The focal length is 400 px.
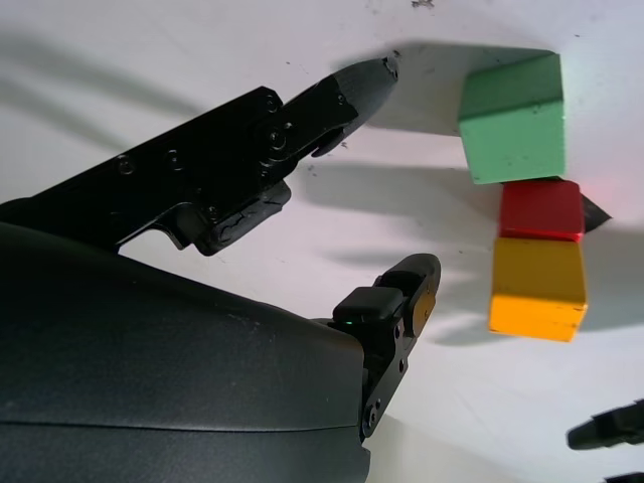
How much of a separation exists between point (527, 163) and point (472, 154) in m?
0.029

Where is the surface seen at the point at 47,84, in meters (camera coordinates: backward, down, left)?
(-0.347, -0.140, 0.251)

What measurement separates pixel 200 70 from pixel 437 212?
0.211m

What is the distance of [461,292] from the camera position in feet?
1.291

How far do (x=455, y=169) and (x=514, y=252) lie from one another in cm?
7.6

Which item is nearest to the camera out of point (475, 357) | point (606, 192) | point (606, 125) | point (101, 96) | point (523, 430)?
point (606, 125)

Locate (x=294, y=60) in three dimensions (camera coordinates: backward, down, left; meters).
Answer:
(-0.260, -0.120, 0.024)

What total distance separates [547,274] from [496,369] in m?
0.308

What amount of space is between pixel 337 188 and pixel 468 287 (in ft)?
0.533

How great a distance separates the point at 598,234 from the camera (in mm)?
291

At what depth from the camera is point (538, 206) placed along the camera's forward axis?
0.254 m

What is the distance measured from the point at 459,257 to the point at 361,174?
11.9 cm

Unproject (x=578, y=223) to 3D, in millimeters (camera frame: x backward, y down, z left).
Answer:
(-239, -11, -151)

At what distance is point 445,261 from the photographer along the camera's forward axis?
364 millimetres

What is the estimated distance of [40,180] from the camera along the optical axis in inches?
18.88

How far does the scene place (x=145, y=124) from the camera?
1.135 feet

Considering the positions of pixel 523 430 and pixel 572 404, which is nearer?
pixel 572 404

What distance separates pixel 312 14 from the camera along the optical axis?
9.23 inches

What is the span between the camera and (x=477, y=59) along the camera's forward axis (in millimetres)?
224

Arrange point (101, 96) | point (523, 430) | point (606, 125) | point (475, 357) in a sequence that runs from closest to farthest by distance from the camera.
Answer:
point (606, 125) → point (101, 96) → point (475, 357) → point (523, 430)

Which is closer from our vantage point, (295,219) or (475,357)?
(295,219)

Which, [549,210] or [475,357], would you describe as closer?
[549,210]

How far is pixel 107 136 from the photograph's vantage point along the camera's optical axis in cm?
37.5
